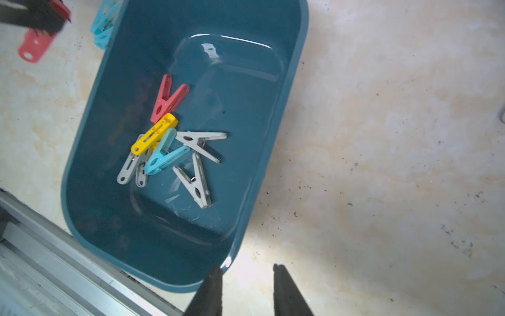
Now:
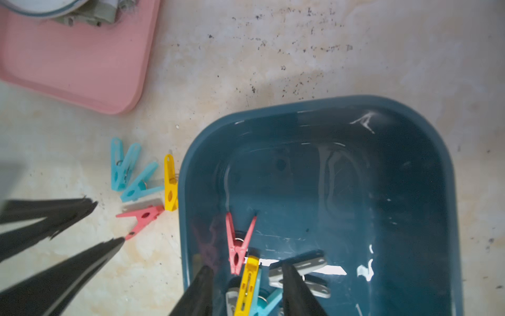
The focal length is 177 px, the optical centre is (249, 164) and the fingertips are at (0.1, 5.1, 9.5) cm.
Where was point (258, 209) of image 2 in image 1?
[193, 84]
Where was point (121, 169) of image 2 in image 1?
[104, 17]
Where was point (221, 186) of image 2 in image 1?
[171, 54]
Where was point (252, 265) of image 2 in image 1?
[169, 120]
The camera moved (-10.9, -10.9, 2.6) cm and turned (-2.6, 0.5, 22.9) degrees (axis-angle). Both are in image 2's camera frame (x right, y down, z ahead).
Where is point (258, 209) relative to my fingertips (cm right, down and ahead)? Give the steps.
Match in image 1: (193, 84)
Lens distortion: small, but non-square pixels can throw off triangulation
Depth ≈ 18.2 cm
Right of the camera ≈ 0.9 cm
Down from the camera ≈ 4.3 cm
From the fingertips = (right, down, depth) − fingertips = (0.9, 4.3, 18.2) − (0.1, 5.1, 9.5) = (0.8, -0.8, 8.7) cm
Between the fingers? no
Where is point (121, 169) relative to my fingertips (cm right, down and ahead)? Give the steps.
Match in image 1: (104, 17)
Lens distortion: small, but non-square pixels can throw off triangulation
Depth ≈ 19.8 cm
Right of the camera = (x − centre x) × depth / focal length = (121 − 249) × 19.8 / 177 = -14.3 cm
Down from the camera = (y − centre y) × depth / focal length = (169 − 164) × 19.8 / 177 = 0.6 cm
From the fingertips = (right, down, depth) − fingertips = (-14.3, 0.6, 19.8) − (0.1, 5.1, 9.5) = (-14.4, -4.5, 10.3) cm
Between the fingers? no
